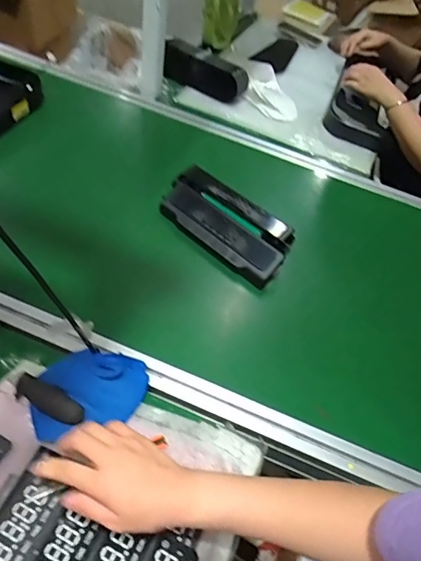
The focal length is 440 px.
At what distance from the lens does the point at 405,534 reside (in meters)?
0.316

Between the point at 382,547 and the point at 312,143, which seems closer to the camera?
the point at 382,547

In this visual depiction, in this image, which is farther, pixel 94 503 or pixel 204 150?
pixel 204 150

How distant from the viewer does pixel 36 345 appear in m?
0.618

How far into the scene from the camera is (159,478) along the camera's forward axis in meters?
0.422

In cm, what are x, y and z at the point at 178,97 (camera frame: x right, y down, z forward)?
(-7.9, -45.5, 110.5)

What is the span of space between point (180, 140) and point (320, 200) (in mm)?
366

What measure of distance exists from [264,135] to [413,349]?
0.820m

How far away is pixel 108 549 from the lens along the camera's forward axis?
45.8 cm

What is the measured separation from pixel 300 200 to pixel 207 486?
0.829 metres

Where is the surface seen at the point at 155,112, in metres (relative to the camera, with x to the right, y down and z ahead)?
(-0.126, -0.387, 1.024)

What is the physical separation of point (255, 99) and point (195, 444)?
0.888m

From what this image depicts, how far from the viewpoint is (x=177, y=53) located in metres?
1.086

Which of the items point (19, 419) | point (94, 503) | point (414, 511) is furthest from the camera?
point (19, 419)

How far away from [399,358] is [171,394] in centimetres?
105.3

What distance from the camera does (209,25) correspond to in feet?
4.146

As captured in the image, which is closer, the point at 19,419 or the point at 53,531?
the point at 53,531

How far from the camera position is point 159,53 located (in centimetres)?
101.9

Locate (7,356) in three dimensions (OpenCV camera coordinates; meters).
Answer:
(-0.273, 0.103, 0.601)

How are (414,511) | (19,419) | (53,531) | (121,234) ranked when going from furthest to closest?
(121,234) → (19,419) → (53,531) → (414,511)

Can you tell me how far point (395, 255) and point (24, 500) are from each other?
3.294ft

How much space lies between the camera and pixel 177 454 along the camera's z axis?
1.748 feet

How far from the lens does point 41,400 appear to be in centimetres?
53.3
